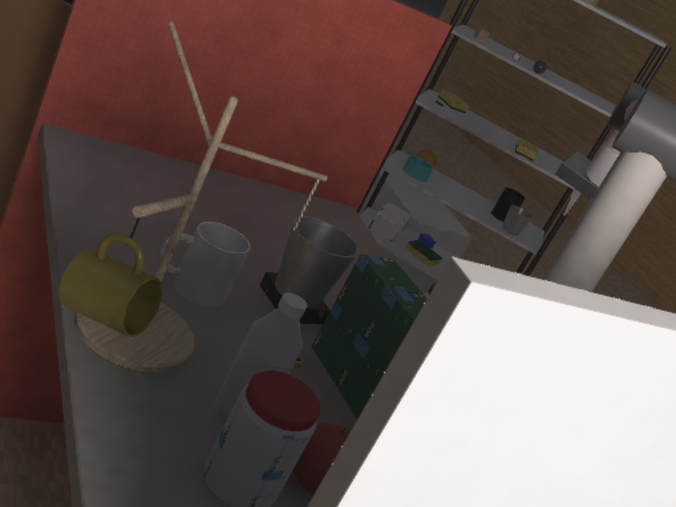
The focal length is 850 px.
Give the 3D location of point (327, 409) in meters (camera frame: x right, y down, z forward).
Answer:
(-0.014, 0.204, 1.111)

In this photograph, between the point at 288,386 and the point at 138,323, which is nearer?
the point at 288,386

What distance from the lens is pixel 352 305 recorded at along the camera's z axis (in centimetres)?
116.0

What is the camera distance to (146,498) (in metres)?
0.84

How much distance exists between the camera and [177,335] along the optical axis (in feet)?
3.54

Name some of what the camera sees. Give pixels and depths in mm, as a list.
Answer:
- bottle (263, 351): 946 mm
- cup (314, 263): 1009 mm
- mug (112, 288): 897 mm
- jar (262, 441): 843 mm

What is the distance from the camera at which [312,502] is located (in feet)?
1.42

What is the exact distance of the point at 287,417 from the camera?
2.746ft

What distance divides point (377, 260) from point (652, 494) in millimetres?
691

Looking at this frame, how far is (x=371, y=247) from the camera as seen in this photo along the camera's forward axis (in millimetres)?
1642

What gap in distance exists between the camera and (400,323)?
3.528ft

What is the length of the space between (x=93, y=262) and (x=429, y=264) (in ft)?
6.60

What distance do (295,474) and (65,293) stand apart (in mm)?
319

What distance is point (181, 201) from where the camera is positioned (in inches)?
37.58

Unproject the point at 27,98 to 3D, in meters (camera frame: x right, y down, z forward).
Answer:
(-0.633, -0.315, 1.728)

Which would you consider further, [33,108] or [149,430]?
[33,108]

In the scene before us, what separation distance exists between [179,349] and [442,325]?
2.406 feet
